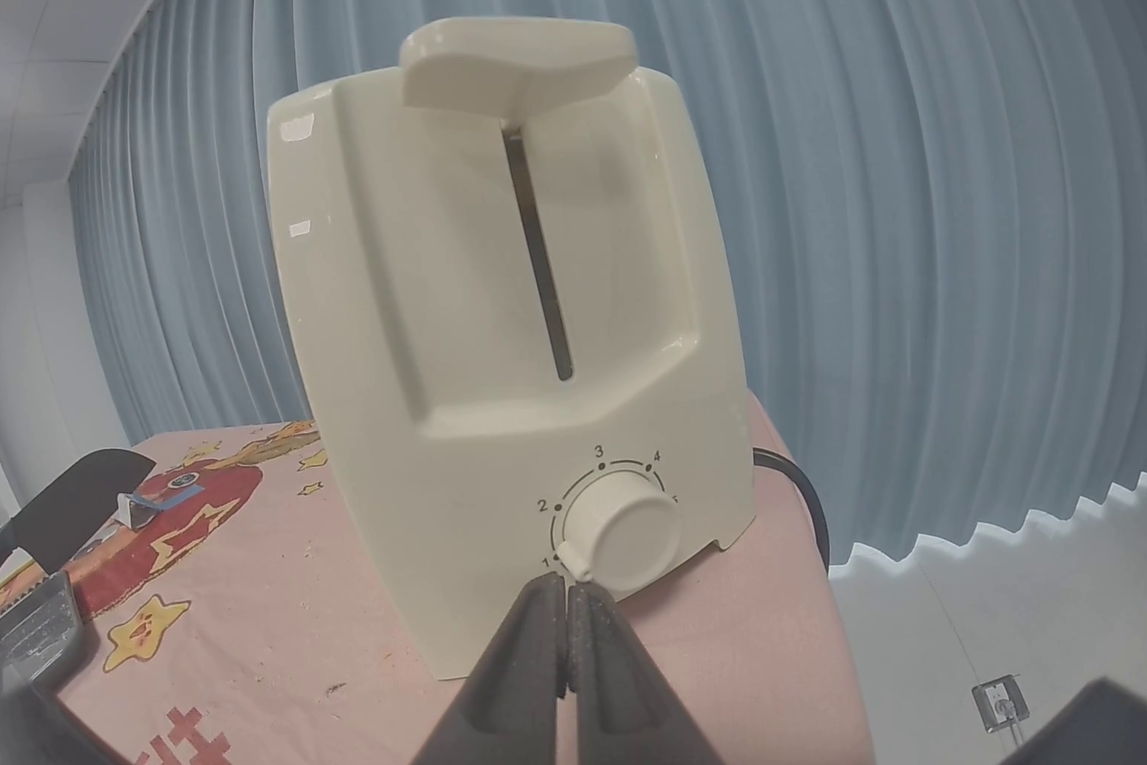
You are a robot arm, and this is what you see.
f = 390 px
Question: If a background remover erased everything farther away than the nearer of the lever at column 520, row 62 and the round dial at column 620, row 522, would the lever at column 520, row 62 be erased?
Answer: No

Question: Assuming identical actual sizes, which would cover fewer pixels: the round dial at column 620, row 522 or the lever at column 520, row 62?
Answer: The round dial

